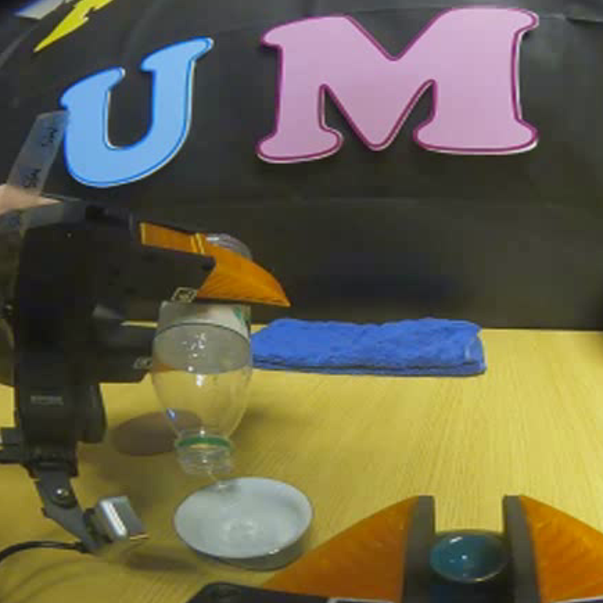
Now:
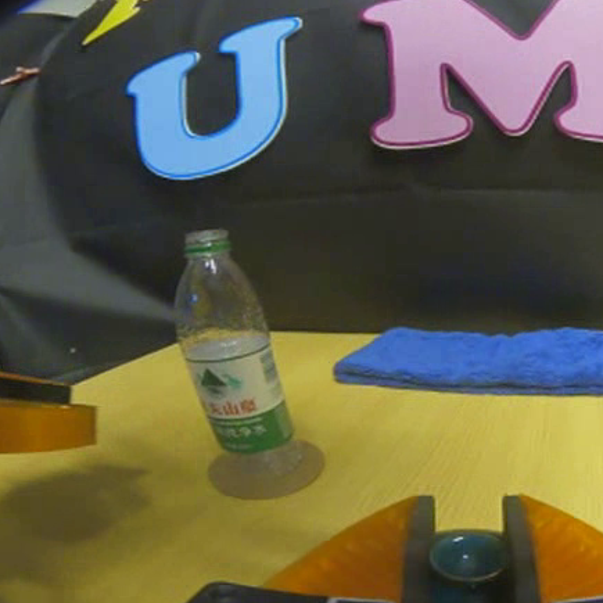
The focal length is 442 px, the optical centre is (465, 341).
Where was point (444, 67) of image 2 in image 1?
[322, 87]
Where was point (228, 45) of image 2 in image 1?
[148, 63]
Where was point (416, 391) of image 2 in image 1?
[286, 373]
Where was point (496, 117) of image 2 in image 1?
[362, 133]
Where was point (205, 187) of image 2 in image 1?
[118, 194]
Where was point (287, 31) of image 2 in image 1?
[199, 51]
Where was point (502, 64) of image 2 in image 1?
[373, 84]
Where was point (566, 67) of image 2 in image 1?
[429, 85]
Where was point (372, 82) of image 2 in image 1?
[262, 101]
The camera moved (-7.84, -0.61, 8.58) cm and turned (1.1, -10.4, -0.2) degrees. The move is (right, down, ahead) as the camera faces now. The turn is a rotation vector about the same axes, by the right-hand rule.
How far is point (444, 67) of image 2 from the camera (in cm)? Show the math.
Match in image 1: (322, 87)
Lens distortion: too large to triangulate
Estimated depth ≈ 46.1 cm
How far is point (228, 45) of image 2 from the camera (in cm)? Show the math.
Match in image 1: (148, 63)
Lens distortion: too large to triangulate
Estimated depth ≈ 47.1 cm
